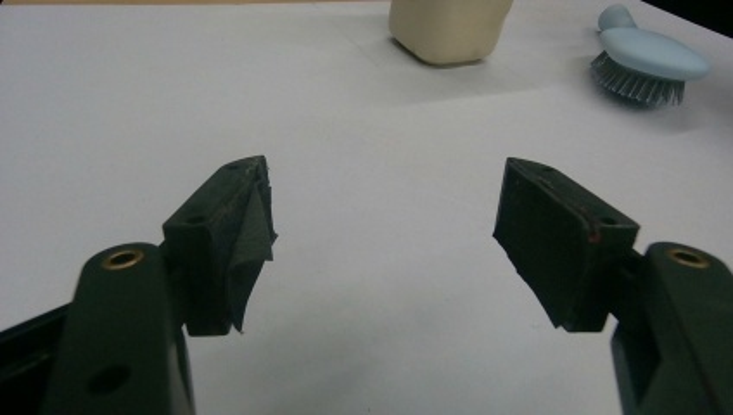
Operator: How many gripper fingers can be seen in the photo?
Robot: Two gripper fingers can be seen.
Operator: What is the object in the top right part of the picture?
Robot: A light blue brush
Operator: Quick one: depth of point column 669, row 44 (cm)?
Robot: 30.0 cm.
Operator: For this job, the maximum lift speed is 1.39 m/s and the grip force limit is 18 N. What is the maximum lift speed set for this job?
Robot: 1.39 m/s
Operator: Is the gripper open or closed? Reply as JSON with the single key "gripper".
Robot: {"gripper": "open"}
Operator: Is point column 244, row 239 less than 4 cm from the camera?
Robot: No.
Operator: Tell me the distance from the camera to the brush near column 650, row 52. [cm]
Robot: 29.0 cm.
